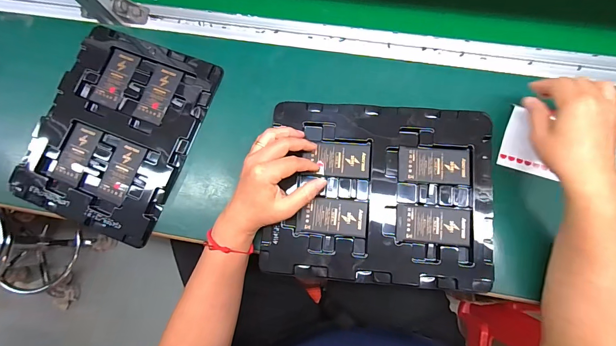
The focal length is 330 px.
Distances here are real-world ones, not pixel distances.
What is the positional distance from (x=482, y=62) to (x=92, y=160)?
573 millimetres

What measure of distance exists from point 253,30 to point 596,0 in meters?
0.98

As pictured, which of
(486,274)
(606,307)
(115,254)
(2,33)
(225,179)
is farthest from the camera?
(115,254)

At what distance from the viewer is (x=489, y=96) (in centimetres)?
44.9

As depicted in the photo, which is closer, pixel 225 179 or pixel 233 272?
pixel 233 272

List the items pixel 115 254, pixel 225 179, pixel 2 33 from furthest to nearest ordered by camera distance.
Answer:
pixel 115 254 → pixel 2 33 → pixel 225 179

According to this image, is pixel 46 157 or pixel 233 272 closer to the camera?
pixel 233 272

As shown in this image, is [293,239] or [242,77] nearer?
[293,239]

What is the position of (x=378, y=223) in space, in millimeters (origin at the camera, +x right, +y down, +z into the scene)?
(86, 61, 393)

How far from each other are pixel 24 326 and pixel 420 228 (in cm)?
158.6

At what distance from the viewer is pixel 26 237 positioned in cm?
105.9

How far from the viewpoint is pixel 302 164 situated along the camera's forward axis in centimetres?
38.5

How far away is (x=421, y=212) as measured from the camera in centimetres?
39.7

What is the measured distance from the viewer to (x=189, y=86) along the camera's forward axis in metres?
0.47

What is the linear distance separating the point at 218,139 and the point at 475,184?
0.34 meters

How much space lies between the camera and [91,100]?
0.48m

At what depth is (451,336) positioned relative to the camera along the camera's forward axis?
1.694ft

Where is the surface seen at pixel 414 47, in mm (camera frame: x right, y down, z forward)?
(155, -183, 474)

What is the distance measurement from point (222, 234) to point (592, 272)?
1.276 ft

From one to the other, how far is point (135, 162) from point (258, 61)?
0.23 metres

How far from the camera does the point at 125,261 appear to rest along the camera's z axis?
1.22 m

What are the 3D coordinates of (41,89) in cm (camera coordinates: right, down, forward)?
(-47.5, -15.0, 58.0)

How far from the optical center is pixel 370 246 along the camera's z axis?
0.39 m
